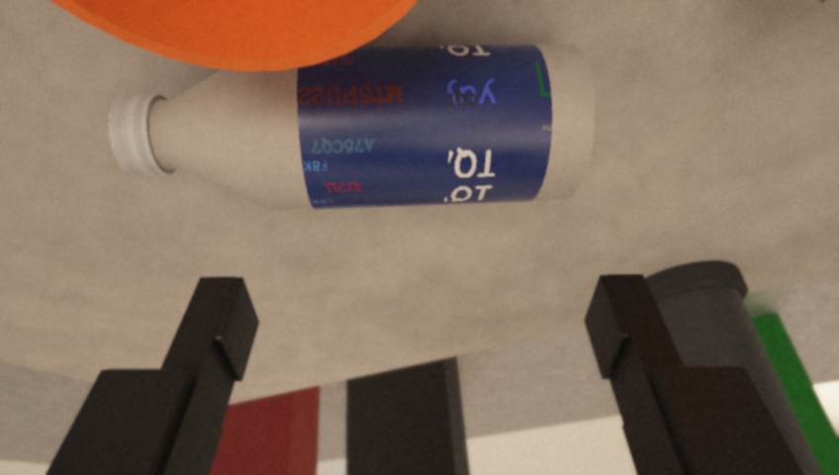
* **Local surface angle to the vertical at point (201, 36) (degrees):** 0
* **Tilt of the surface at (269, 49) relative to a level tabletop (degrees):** 90
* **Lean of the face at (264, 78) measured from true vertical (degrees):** 9
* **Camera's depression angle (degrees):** 32
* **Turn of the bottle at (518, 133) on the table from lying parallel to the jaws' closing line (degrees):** 2
